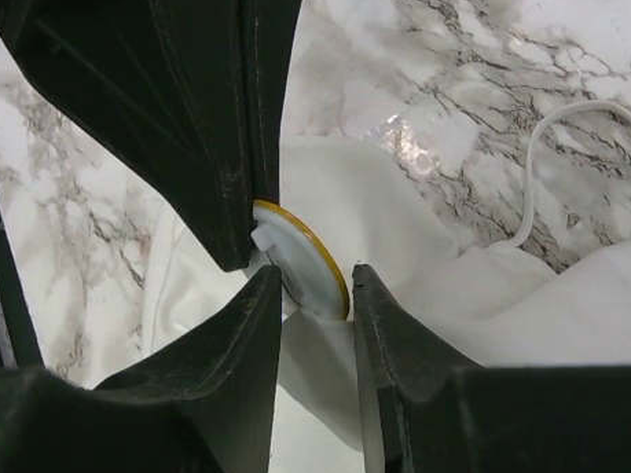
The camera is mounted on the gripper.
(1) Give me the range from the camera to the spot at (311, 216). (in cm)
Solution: Around 27.4 cm.
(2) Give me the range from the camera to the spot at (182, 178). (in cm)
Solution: Around 14.0 cm.
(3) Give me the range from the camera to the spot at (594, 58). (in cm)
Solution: Around 23.5 cm.
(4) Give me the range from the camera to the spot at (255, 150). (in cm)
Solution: Around 13.3 cm.
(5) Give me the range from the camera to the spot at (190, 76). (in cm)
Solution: Around 10.6 cm.
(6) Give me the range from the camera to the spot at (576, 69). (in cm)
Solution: Around 23.7 cm.
